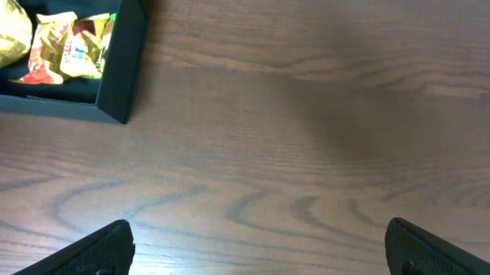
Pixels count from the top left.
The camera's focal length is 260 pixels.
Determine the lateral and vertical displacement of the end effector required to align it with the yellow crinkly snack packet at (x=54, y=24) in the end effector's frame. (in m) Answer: Left 0.272m, then up 0.073m.
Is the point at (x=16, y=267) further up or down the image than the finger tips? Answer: Down.
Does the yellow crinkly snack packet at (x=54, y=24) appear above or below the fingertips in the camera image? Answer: Above.
